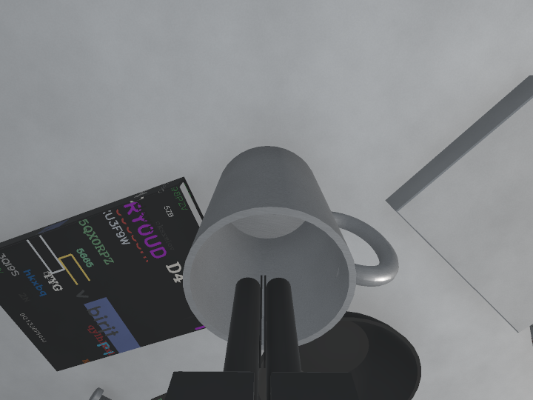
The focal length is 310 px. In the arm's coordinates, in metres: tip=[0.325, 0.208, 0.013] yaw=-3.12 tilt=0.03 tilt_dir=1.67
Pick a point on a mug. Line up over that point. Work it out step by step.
Mug: pixel (278, 245)
Going straight down, the gripper lands at: (263, 194)
Gap right in the picture ≈ 0.011 m
Gap up in the picture ≈ -0.035 m
Picture right, in the arm's axes = (cos(yaw), sin(yaw)) = (cos(-3.12), sin(-3.12)) = (-1.000, -0.022)
Picture up, in the arm's axes = (-sin(yaw), cos(yaw)) = (0.022, -1.000)
Move = gap right × picture right + gap up × picture up = 0.011 × (-1.000, -0.022) + (-0.035) × (0.022, -1.000) = (-0.012, 0.035) m
Target = tip + move = (0.325, 0.208) + (-0.012, 0.035) = (0.313, 0.243) m
Length of the move = √((-0.012)² + 0.035²) = 0.037 m
Lined up to begin with (within 0.02 m)? 0.037 ≥ 0.02, so no
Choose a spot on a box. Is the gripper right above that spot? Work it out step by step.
Box: pixel (483, 205)
Going straight down, the gripper lands at: (263, 194)
Gap right in the picture ≈ 0.149 m
Gap up in the picture ≈ 0.000 m
Picture right, in the arm's axes = (cos(yaw), sin(yaw)) = (cos(-3.12), sin(-3.12)) = (-1.000, -0.022)
Picture up, in the arm's axes = (-sin(yaw), cos(yaw)) = (0.022, -1.000)
Move = gap right × picture right + gap up × picture up = 0.149 × (-1.000, -0.022) + 0.000 × (0.022, -1.000) = (-0.149, -0.003) m
Target = tip + move = (0.325, 0.208) + (-0.149, -0.003) = (0.176, 0.205) m
Length of the move = √((-0.149)² + (-0.003)²) = 0.149 m
Lined up (within 0.02 m)? 0.149 ≥ 0.02, so no
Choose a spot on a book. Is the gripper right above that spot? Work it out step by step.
Book: pixel (104, 277)
Going straight down, the gripper lands at: (263, 194)
Gap right in the picture ≈ -0.121 m
Gap up in the picture ≈ -0.063 m
Picture right, in the arm's axes = (cos(yaw), sin(yaw)) = (cos(-3.12), sin(-3.12)) = (-1.000, -0.022)
Picture up, in the arm's axes = (-sin(yaw), cos(yaw)) = (0.022, -1.000)
Move = gap right × picture right + gap up × picture up = -0.121 × (-1.000, -0.022) + (-0.063) × (0.022, -1.000) = (0.120, 0.066) m
Target = tip + move = (0.325, 0.208) + (0.120, 0.066) = (0.445, 0.274) m
Length of the move = √(0.120² + 0.066²) = 0.137 m
Lined up (within 0.02 m)? 0.137 ≥ 0.02, so no
